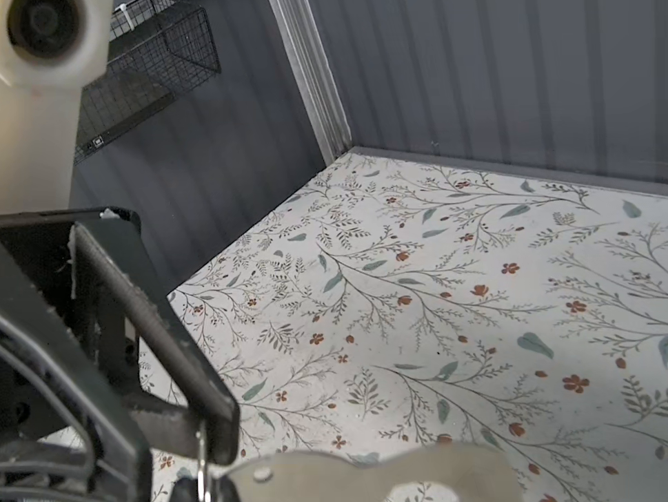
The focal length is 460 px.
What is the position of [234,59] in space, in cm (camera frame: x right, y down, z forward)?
(-17.1, -30.8, 77.6)

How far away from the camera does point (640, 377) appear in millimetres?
431

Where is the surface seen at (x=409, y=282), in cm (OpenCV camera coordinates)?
(7.9, 3.3, 58.3)

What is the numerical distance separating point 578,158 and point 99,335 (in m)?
0.656

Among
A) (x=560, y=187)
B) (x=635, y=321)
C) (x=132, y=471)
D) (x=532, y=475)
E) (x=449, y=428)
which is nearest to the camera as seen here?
(x=132, y=471)

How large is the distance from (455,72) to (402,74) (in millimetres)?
91

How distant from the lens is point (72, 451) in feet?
0.311

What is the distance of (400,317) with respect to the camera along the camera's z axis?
1.788 ft

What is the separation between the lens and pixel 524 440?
41.3cm

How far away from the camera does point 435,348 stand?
0.500 meters

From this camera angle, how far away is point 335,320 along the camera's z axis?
570mm

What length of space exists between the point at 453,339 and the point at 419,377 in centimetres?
5.2

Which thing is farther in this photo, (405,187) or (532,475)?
(405,187)

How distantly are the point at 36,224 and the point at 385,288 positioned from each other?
0.484 metres

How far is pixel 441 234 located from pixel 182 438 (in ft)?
1.800

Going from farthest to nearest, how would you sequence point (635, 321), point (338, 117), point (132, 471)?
point (338, 117)
point (635, 321)
point (132, 471)

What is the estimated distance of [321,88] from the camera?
88.5 cm

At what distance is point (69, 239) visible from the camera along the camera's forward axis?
0.439 feet

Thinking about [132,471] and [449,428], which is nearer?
[132,471]

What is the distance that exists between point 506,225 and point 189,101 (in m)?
0.490

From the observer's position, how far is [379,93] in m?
0.824

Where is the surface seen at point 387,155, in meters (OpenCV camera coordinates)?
(0.082, -0.154, 0.846)

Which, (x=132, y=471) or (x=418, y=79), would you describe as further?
(x=418, y=79)
